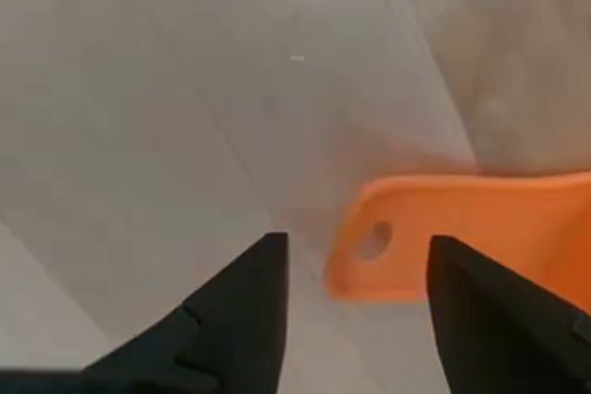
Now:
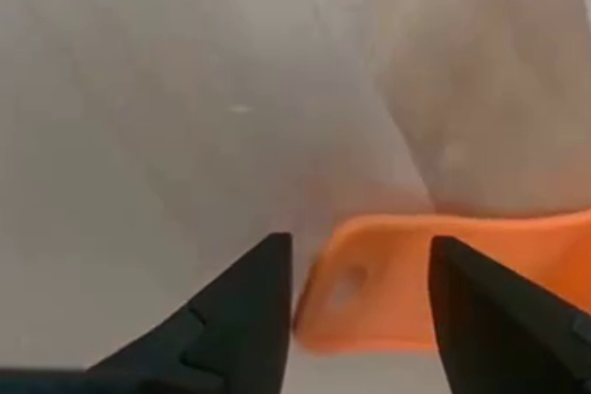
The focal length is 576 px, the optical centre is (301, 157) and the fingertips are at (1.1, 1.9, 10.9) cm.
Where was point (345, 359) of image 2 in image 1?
[372, 305]
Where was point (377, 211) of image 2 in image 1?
[407, 171]
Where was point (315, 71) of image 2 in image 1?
[367, 26]
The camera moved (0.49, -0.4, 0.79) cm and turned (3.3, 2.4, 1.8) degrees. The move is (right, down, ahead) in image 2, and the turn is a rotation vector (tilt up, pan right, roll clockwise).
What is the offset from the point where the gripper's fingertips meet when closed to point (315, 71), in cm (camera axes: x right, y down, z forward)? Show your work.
In image 1: (367, 26)
Lens distortion: small
Without the rotation = (367, 26) rotated by (-3.3, -2.4, -1.8) degrees = (338, 59)
Disparity in x = 338 − 315 = 23 px
Pixels from centre = 338 − 301 = 37 px
Depth = (focal length × move right − pixels from centre × move ahead) / disparity = (576 × 0.49 − 37 × 0.79) / 23 = (282.24 − 29.23) / 23 = 253.01 / 23 = 11.0 cm
Right of the camera = (x − centre x) × depth / focal length = (315 − 301) × 11.0 / 576 = 0.3 cm
Down from the camera = (y − centre y) × depth / focal length = (71 − 157) × 11.0 / 576 = -1.6 cm
From the fingertips = (right, down, depth) − fingertips = (0.3, -1.6, 11.0) − (1.1, 1.9, 10.9) = (-0.8, -3.5, 0.1) cm
Between the fingers? no
